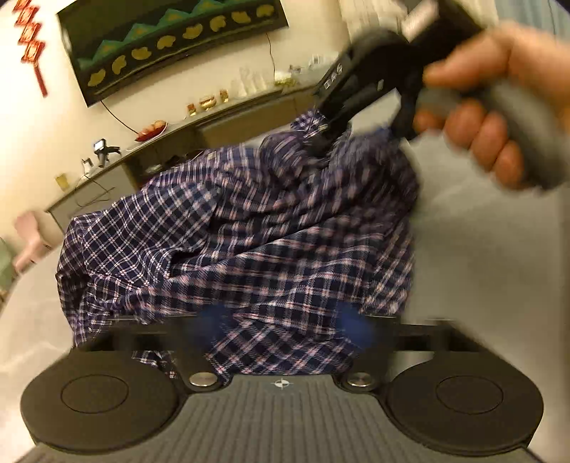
Q1. Is the gap between the camera and pixel (225, 140) smaller than 3ft? Yes or no?
A1. no

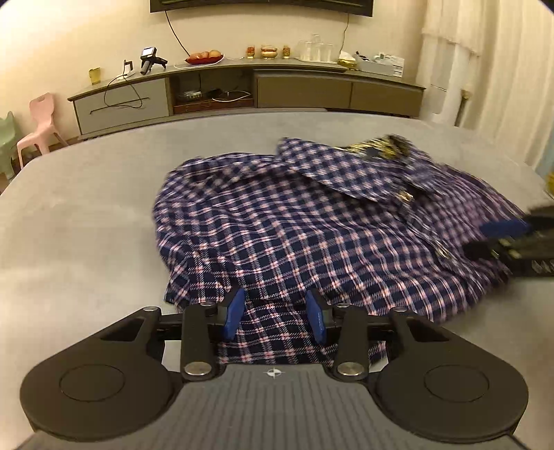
Q2. Is the gap between the camera and pixel (286, 371) smaller than 0.1ft? Yes or no?
A2. no

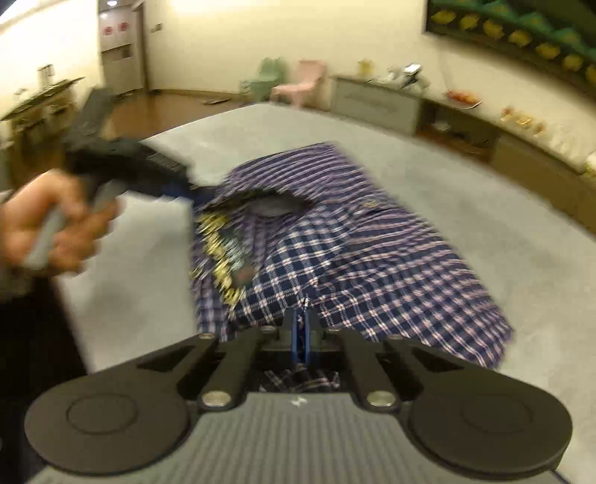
Q3. Is the gap between the camera and pixel (114, 321) smaller than 0.56ft? Yes or no?
A3. no

